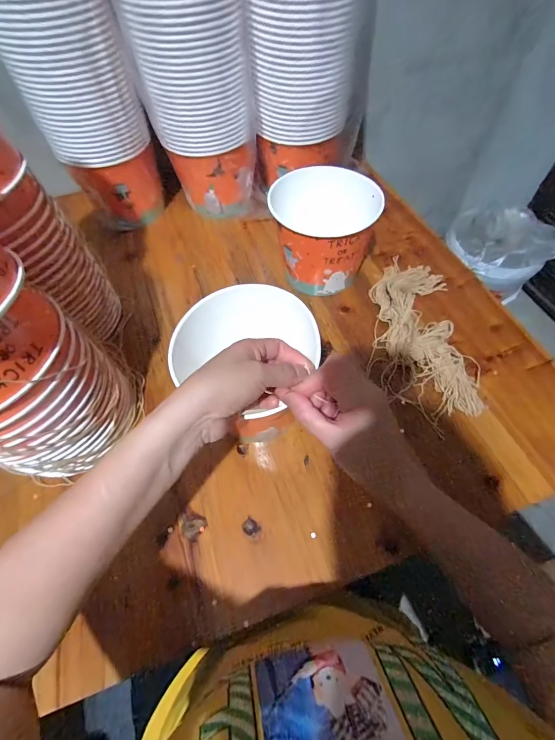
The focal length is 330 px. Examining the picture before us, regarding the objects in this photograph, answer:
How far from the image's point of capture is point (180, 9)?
0.434m

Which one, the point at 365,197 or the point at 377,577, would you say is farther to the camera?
the point at 365,197

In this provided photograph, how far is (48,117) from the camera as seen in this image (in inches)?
19.28

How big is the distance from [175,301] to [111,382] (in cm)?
20.3

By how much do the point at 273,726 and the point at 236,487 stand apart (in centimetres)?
22.7

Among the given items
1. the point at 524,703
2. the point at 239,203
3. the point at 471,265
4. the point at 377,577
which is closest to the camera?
the point at 524,703

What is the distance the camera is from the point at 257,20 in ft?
1.467

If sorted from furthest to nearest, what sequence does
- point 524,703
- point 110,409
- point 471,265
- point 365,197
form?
point 471,265 → point 365,197 → point 110,409 → point 524,703

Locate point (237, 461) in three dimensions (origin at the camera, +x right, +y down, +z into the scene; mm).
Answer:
(-51, 117, 434)

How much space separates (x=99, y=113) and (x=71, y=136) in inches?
2.26

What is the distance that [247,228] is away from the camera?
65.6 cm

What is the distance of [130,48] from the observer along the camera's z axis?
460mm

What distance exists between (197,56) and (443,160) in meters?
0.911

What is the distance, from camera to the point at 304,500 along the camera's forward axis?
0.404 metres

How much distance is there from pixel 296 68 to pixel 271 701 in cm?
72.7

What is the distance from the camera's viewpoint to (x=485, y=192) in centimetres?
112.1

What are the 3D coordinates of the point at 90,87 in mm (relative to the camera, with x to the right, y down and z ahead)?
(-272, -414, 480)

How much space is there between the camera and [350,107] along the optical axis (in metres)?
0.562

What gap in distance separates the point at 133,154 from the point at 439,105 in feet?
2.929

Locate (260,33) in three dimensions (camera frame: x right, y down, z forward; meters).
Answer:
(-0.024, -0.477, 0.458)

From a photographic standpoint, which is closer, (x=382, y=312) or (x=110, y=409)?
(x=110, y=409)

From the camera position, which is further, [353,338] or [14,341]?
[353,338]

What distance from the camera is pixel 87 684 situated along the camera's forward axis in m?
0.336
